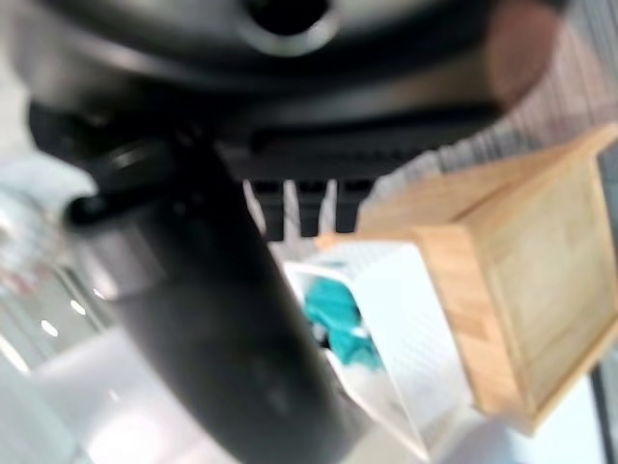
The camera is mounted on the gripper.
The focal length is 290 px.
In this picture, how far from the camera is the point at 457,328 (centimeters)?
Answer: about 47.8 cm
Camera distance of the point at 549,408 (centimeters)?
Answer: about 45.9 cm
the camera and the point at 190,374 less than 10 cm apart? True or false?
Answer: true
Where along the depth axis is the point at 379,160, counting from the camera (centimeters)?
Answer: about 8.1 cm
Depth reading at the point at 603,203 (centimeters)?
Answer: about 49.3 cm
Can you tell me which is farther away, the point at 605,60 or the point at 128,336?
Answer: the point at 605,60
